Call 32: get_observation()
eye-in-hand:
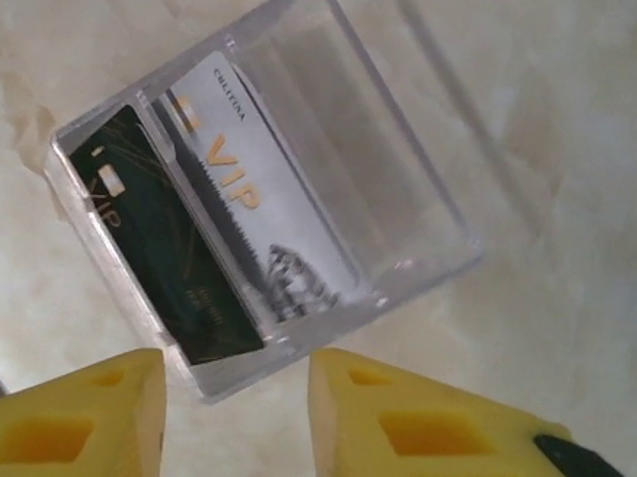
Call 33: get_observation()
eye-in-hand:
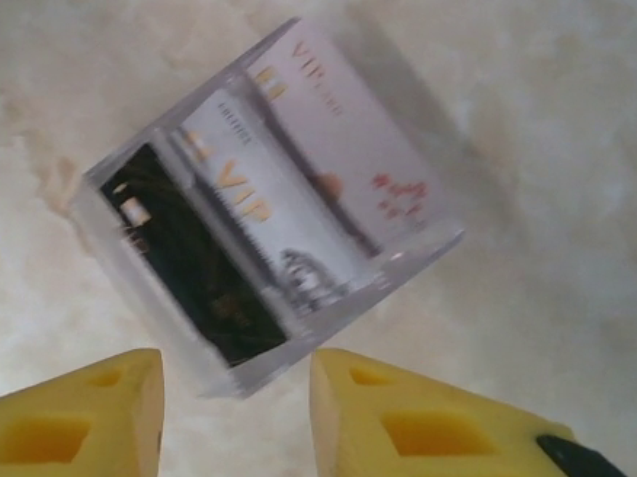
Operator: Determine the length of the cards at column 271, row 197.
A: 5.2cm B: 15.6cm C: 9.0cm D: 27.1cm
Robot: C
